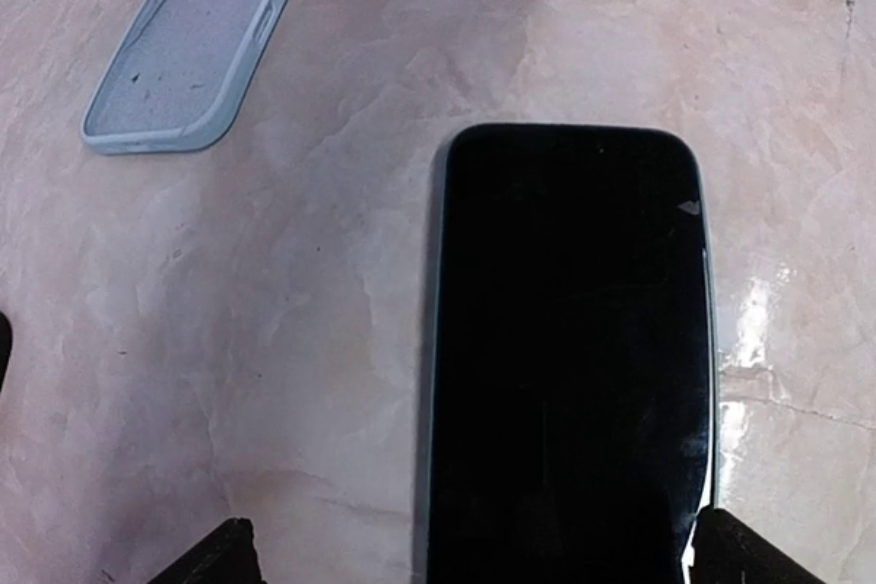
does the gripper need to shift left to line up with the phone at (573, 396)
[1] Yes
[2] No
2
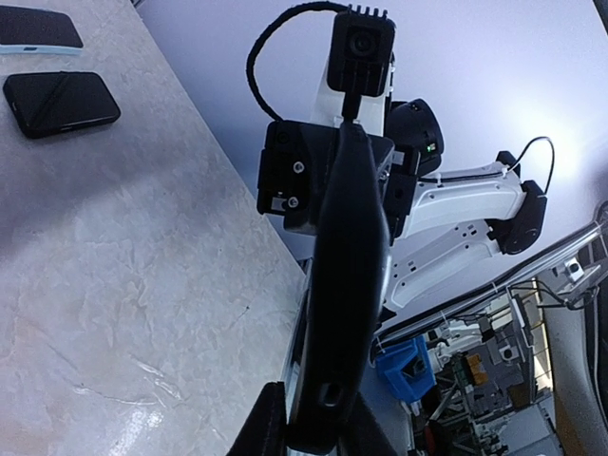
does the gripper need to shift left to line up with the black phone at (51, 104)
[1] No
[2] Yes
2
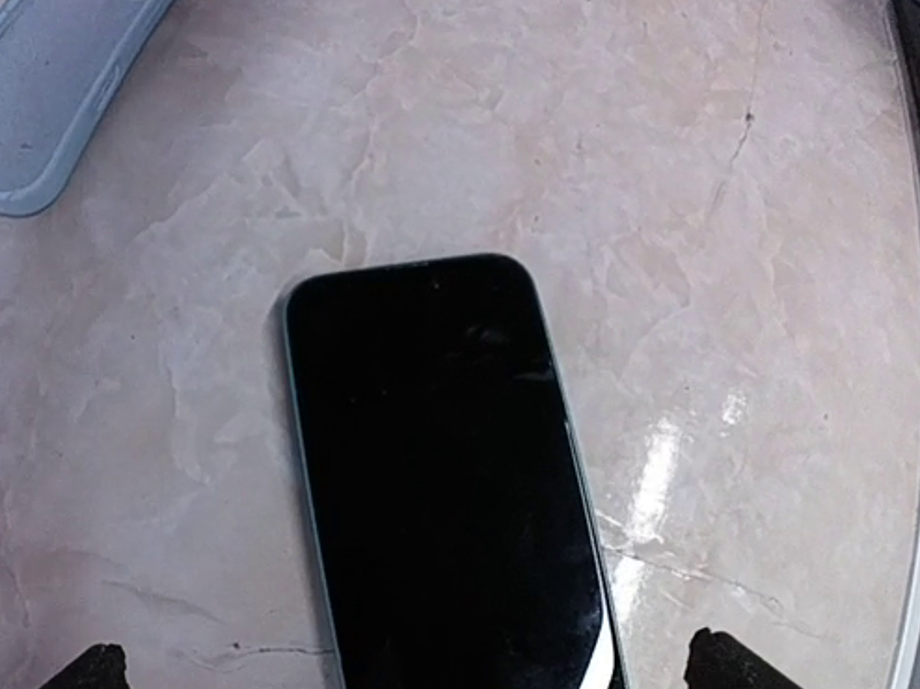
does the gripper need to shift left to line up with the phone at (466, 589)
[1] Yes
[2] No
2
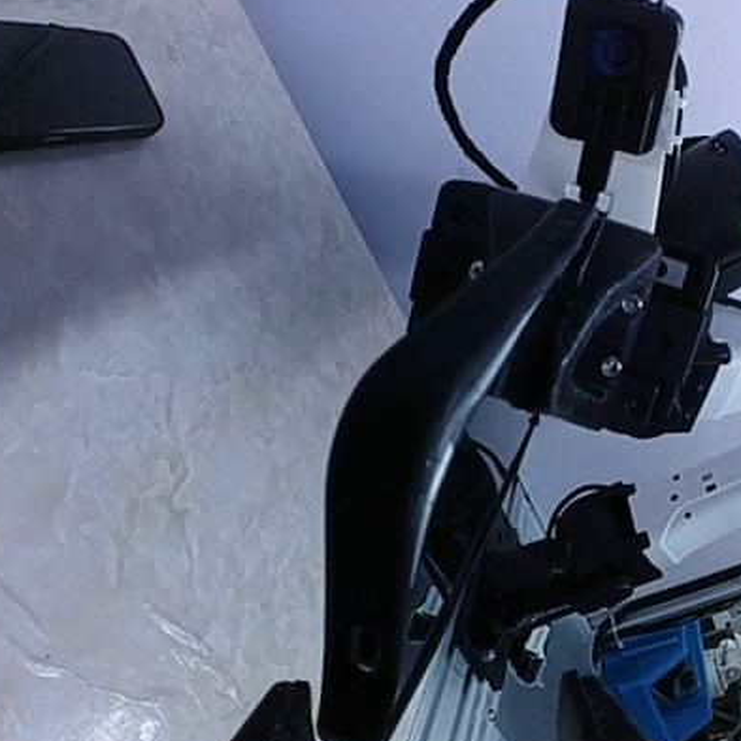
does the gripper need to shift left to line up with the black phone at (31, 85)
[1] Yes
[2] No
1
